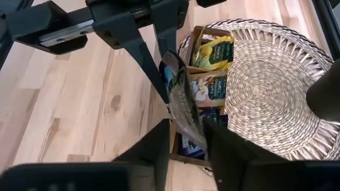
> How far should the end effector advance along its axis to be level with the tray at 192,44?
242 millimetres.
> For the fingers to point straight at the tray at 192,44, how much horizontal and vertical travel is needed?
25 millimetres to the right; 32 millimetres up.
